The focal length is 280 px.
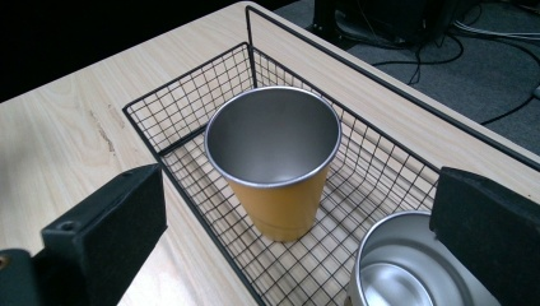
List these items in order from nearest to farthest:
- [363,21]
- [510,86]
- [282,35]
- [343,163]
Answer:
[343,163] < [282,35] < [510,86] < [363,21]

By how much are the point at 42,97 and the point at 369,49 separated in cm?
148.4

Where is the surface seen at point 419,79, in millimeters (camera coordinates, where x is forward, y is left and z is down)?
(1331, -724, -354)

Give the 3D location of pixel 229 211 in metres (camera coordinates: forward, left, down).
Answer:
(0.266, 0.038, 0.056)

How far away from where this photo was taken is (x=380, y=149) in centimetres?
29.5

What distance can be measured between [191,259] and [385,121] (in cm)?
25.3

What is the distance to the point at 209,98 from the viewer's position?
0.366m

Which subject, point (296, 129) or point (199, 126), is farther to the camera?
point (199, 126)

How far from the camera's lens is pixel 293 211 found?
0.180 metres

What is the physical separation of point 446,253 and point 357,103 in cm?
20.7

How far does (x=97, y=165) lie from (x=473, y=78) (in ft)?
5.184

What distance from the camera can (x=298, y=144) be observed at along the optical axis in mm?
233

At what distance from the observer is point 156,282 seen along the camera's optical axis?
23.2cm

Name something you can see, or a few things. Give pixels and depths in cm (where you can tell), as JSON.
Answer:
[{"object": "black wire basket", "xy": [191, 128]}, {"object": "orange cup", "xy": [274, 166], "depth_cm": 25.4}]

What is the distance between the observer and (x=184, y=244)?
250mm

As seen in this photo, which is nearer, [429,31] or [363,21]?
[429,31]

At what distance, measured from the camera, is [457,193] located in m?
0.078

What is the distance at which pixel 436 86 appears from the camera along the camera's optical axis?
129.9 cm
